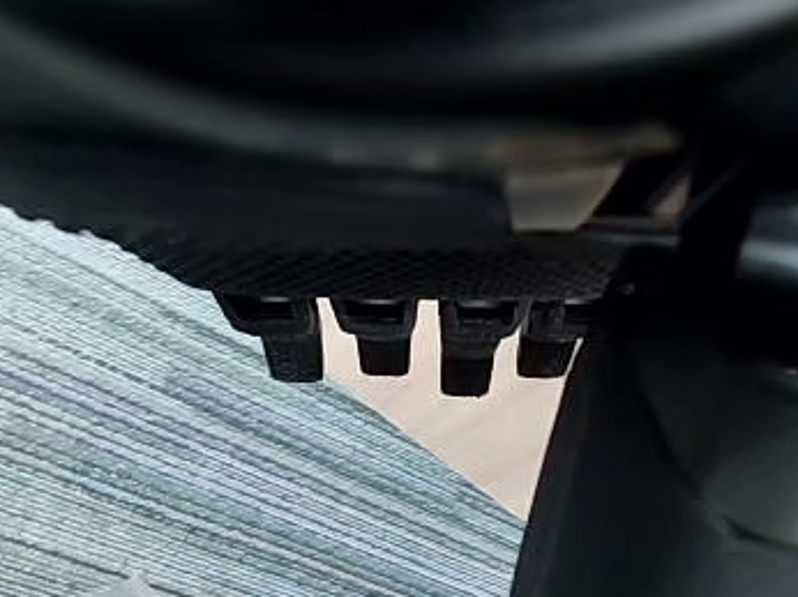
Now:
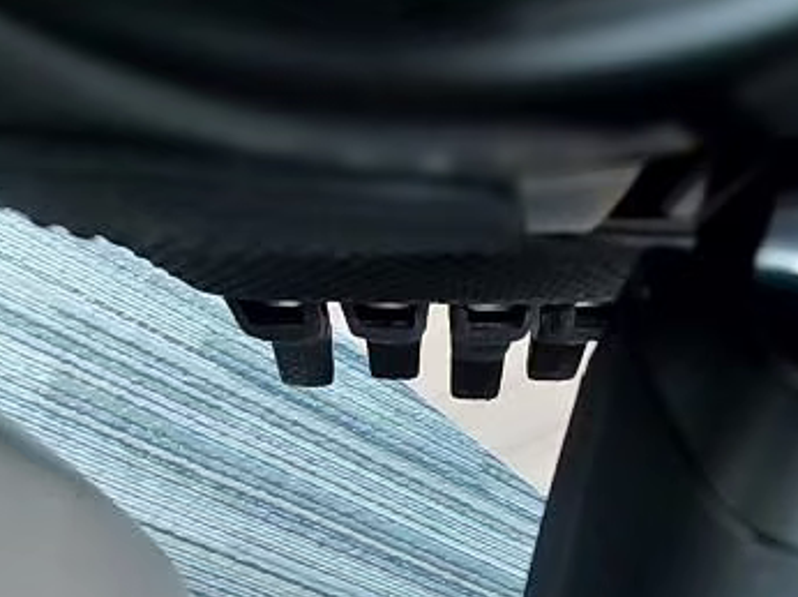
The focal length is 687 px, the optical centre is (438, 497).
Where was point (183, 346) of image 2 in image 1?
[145, 384]
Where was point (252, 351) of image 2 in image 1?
[218, 387]
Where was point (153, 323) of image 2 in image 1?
[112, 362]
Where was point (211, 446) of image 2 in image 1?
[179, 486]
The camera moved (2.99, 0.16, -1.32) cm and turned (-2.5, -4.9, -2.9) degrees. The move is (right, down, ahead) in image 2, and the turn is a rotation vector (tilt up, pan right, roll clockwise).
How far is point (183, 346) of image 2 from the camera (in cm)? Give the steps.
Match in image 1: (145, 384)
Lens distortion: small
Without the rotation = (145, 384) rotated by (2.5, 4.9, 2.9) degrees = (217, 344)
Shift in x = 217 − 183 = 34 px
Pixels from centre = 217 − 438 = -221 px
Depth = (focal length × move right − pixels from centre × move ahead) ÷ shift = (687 × 2.99 − (-221) × (-1.32)) ÷ 34 = (2054.13 − 291.72) ÷ 34 = 1762.41 ÷ 34 = 51.8 cm
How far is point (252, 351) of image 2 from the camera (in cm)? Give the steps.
Match in image 1: (218, 387)
Lens distortion: small
Without the rotation = (218, 387) rotated by (2.5, 4.9, 2.9) degrees = (286, 350)
Shift in x = 286 − 252 = 34 px
Pixels from centre = 286 − 438 = -152 px
Depth = (focal length × move right − pixels from centre × move ahead) ÷ shift = (687 × 2.99 − (-152) × (-1.32)) ÷ 34 = (2054.13 − 200.64) ÷ 34 = 1853.49 ÷ 34 = 54.5 cm
